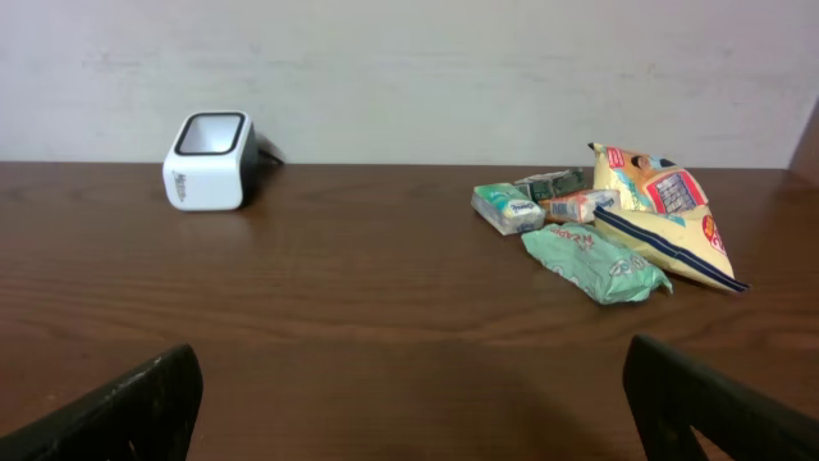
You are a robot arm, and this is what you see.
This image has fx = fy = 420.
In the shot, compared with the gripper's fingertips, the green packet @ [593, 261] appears higher.
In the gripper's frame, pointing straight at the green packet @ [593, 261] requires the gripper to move down.
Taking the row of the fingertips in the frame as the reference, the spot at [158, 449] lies below it.
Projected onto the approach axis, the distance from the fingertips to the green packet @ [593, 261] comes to 24 centimetres.
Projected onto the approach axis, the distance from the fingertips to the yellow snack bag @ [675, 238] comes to 25 centimetres.
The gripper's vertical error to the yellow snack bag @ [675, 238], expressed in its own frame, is 8 centimetres down.
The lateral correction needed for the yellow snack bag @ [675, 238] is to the right.
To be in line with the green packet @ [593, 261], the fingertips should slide 16 centimetres to the right.
